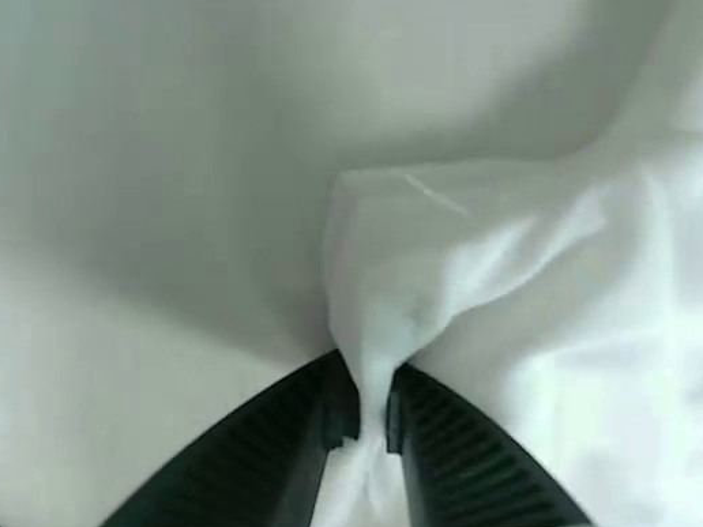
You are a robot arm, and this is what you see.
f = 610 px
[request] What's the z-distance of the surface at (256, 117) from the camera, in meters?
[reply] 0.092 meters
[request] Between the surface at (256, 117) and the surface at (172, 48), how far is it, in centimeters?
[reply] 1.4 centimeters
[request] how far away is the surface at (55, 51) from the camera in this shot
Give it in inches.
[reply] 3.6 inches
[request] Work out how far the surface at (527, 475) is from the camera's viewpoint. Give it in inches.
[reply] 3.6 inches
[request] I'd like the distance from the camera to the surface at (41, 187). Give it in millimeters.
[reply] 105 millimeters
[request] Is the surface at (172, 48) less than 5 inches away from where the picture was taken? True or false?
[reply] true
